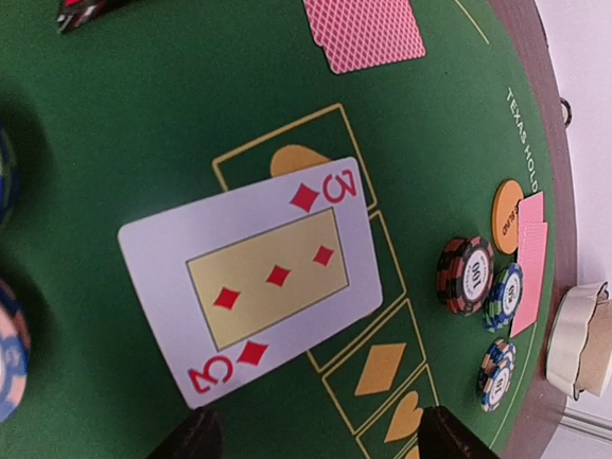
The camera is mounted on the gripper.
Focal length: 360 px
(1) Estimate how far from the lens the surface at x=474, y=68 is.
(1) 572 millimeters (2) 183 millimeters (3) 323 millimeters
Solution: (2) 183 millimeters
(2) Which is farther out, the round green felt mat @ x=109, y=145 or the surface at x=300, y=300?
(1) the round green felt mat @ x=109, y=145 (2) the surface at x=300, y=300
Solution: (2) the surface at x=300, y=300
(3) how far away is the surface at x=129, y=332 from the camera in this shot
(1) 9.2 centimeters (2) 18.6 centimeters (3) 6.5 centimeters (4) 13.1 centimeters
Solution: (1) 9.2 centimeters
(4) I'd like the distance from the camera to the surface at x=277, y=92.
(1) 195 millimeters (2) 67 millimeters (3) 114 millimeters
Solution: (3) 114 millimeters
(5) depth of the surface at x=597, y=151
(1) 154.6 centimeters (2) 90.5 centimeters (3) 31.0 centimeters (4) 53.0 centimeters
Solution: (3) 31.0 centimeters
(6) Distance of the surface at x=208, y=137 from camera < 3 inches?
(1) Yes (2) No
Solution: (2) No
